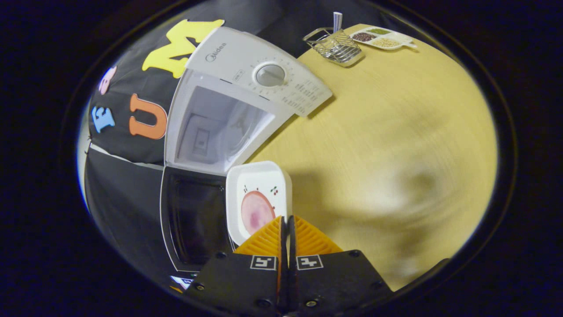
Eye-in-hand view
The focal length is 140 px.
1. What's the distance to the surface at (257, 200) from the camera position (inches)?
Around 7.9 inches.
2. For this image, determine the depth of the surface at (252, 186). Give it in inches.
8.5 inches from the camera.
3. camera to the food dish at (258, 200) distance pls
Give it in inches.
About 7.8 inches from the camera.
4. I need the actual distance from the surface at (244, 204) to the food dish at (258, 200), not the on-screen one. Give it in inches.
It's about 1.6 inches.
5. Estimate the camera's range to the surface at (368, 175). Give it in inches.
Depth: 6.4 inches.
6. What's the z-distance of the surface at (244, 204) from the camera (inches)?
Close to 8.7 inches.
